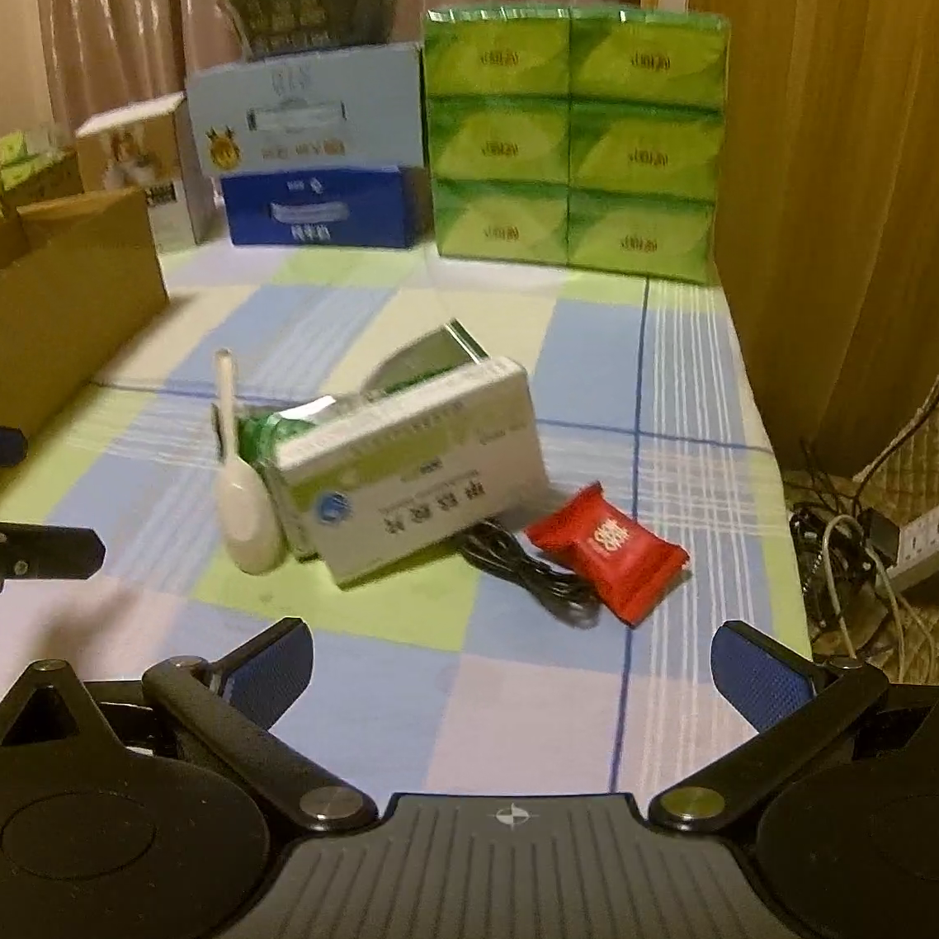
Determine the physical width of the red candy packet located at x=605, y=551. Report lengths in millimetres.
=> ~39 mm.
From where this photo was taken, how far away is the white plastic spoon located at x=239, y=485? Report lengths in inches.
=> ~11.7 in.
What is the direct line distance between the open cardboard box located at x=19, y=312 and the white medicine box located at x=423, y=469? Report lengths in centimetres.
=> ~35.3 cm.
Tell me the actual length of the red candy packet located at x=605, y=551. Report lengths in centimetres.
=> ~6.7 cm.
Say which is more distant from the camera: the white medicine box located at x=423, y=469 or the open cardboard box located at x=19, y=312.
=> The open cardboard box.
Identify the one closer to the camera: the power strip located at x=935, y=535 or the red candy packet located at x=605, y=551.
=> The red candy packet.
